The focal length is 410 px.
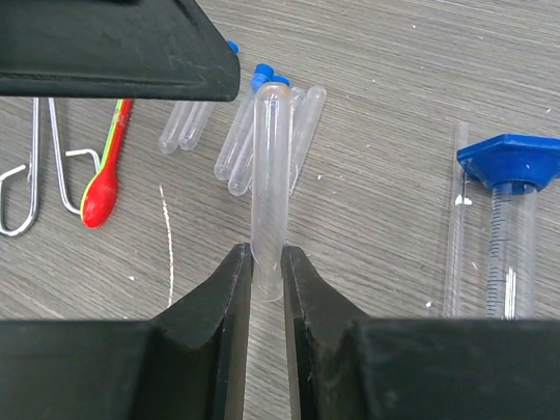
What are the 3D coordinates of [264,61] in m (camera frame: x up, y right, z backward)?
(0.104, -0.011, -0.286)

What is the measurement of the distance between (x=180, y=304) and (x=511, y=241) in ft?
0.56

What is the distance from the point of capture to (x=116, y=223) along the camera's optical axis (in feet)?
0.84

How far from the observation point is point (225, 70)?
0.12m

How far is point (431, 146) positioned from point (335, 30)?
0.11m

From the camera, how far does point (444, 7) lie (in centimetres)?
28.4

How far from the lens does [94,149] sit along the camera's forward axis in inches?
10.91

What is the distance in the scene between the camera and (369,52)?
278 mm

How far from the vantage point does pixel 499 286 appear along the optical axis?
7.64 inches

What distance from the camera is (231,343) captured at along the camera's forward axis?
0.08 metres

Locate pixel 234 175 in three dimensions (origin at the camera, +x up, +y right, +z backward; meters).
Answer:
(0.021, -0.028, -0.253)

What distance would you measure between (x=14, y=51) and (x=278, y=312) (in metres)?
0.18

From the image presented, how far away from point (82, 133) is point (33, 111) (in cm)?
4.1

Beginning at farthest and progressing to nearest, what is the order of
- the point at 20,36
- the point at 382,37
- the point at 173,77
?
the point at 382,37, the point at 173,77, the point at 20,36

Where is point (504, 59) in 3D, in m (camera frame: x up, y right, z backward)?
(0.098, 0.146, -0.264)

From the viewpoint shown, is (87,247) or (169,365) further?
(87,247)

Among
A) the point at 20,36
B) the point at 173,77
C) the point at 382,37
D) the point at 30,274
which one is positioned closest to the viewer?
the point at 20,36

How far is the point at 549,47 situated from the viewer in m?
0.26

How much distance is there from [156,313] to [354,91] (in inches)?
7.32

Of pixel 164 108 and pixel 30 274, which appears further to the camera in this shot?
pixel 164 108

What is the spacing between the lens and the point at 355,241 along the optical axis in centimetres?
23.4

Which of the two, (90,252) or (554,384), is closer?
(554,384)

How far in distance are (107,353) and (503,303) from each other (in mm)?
202
